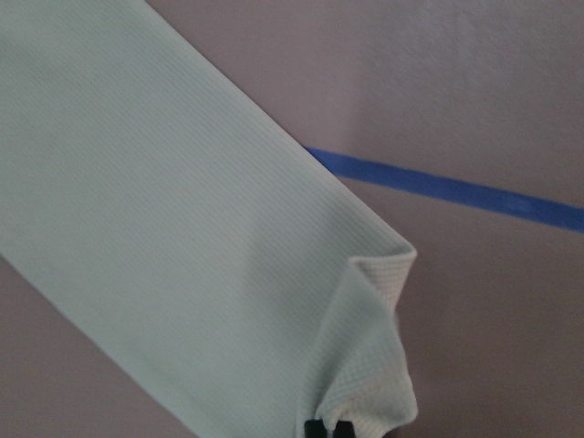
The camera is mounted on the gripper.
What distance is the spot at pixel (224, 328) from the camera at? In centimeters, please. Looks like 20.4 centimeters.
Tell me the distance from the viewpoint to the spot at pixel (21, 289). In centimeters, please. 22.7 centimeters.
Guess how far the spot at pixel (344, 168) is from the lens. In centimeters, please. 19.9 centimeters, roughly.
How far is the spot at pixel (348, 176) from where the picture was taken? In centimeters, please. About 19.8 centimeters from the camera.
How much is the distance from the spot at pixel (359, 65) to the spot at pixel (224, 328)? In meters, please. Approximately 0.142 meters.
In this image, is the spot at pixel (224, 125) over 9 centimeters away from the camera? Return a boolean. true
